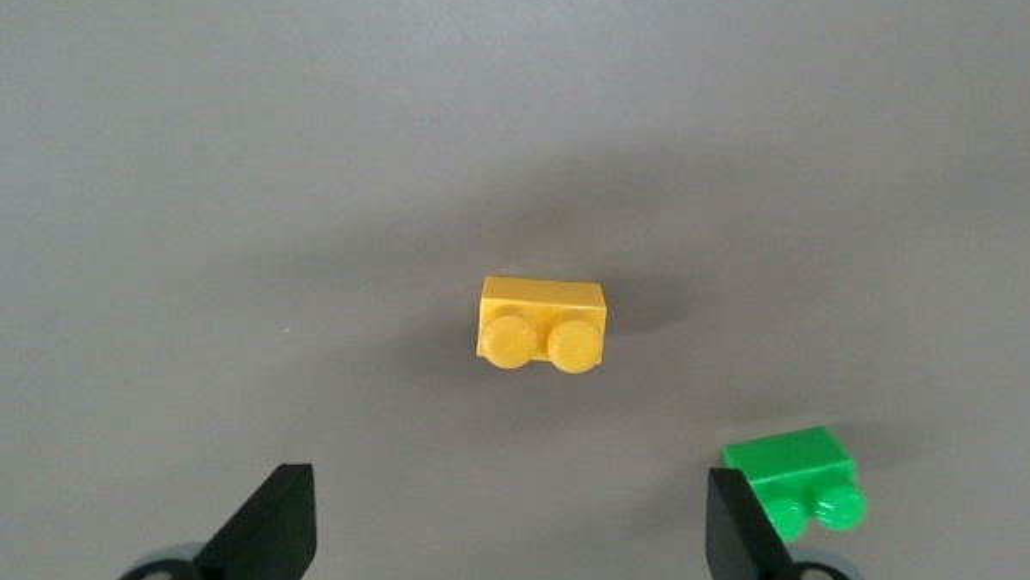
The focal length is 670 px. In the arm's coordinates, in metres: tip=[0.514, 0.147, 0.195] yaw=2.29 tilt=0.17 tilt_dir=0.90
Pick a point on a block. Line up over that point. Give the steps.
Block: pixel (533, 319)
Going straight down, the gripper lands at: (524, 254)
Error right in the picture ≈ 0.004 m
Error up in the picture ≈ -0.021 m
Picture right, in the arm's axes = (cos(yaw), sin(yaw)) = (cos(2.29), sin(2.29)) = (-0.659, 0.752)
Picture up, in the arm's axes = (-sin(yaw), cos(yaw)) = (-0.752, -0.659)
Move = error right × picture right + error up × picture up = 0.004 × (-0.659, 0.752) + (-0.021) × (-0.752, -0.659) = (0.013, 0.017) m
New position = tip + move = (0.514, 0.147) + (0.013, 0.017) = (0.527, 0.164) m
Length of the move = √(0.013² + 0.017²) = 0.021 m
Already lined up (within 0.02 m)? 0.021 ≥ 0.02, so no
